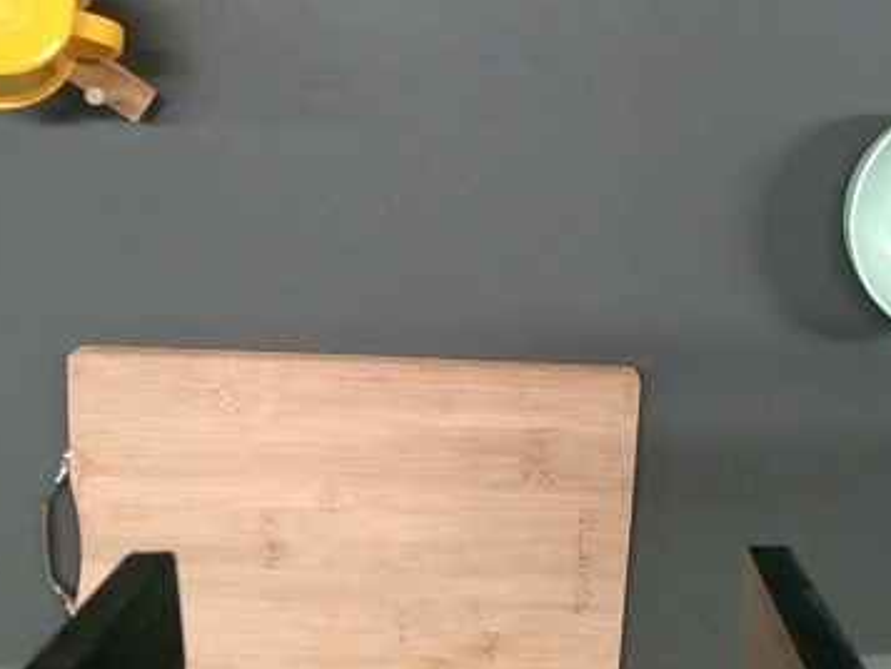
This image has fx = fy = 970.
the cutting board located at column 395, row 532 left or right of hand: Left.
fingertip advance needed to reach the cutting board: 40.2 centimetres.
